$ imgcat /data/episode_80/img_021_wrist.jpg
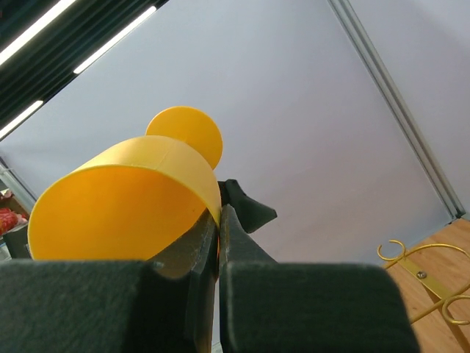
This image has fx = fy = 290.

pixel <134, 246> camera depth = 16.9 centimetres
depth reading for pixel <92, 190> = 15.3 centimetres
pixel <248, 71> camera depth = 77.1 centimetres
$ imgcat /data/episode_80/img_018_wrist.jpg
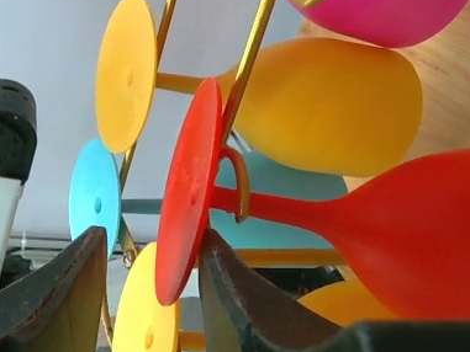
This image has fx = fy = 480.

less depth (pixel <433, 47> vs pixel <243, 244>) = Pixel <243, 244>
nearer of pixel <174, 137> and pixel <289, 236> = Pixel <289, 236>
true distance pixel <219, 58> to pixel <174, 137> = 15.7 centimetres
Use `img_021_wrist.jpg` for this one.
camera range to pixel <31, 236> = 12.1 centimetres
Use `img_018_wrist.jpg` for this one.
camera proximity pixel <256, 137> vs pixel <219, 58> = Pixel <256, 137>
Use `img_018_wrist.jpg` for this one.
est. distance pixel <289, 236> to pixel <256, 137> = 7.0 centimetres
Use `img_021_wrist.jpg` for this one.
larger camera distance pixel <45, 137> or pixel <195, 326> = Pixel <45, 137>
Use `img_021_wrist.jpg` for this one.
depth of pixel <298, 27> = 74.6 centimetres
